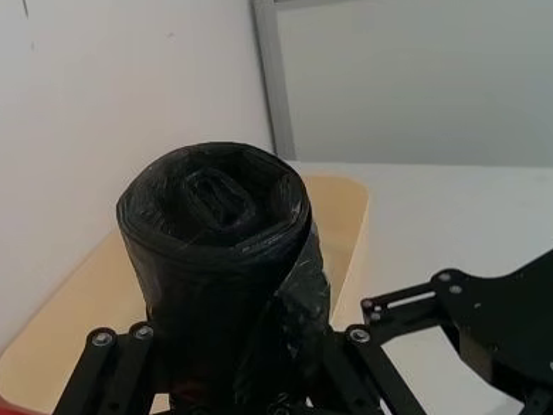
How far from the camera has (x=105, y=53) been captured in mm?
544

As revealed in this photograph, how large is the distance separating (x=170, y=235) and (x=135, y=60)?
0.51 meters

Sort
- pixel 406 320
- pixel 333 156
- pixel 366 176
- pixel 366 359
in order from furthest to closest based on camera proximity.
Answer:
1. pixel 333 156
2. pixel 366 176
3. pixel 406 320
4. pixel 366 359

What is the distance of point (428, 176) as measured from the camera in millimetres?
769

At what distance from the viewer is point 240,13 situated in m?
0.83

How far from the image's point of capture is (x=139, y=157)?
62.0cm

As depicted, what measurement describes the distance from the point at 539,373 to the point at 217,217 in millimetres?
180

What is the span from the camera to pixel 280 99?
916mm

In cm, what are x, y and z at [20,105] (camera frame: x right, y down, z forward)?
(-21.2, -8.5, 44.6)

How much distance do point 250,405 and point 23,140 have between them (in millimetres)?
402

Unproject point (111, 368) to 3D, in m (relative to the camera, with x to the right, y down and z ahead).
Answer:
(-0.045, 0.044, 0.145)

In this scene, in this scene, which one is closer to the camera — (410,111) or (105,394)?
(105,394)

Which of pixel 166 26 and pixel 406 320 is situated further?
pixel 166 26

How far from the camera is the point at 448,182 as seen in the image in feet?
2.46

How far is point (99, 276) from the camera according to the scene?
56.1 centimetres

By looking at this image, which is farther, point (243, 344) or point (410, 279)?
point (410, 279)

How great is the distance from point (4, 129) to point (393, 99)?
59.1 cm

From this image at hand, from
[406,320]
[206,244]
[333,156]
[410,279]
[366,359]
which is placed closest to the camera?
[206,244]

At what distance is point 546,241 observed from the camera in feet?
2.01

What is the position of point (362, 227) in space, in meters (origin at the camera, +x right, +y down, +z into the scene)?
(0.085, 0.021, 0.577)

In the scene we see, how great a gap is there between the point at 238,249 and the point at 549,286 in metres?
0.21

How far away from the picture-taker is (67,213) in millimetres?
515

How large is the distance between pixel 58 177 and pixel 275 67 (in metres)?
0.48
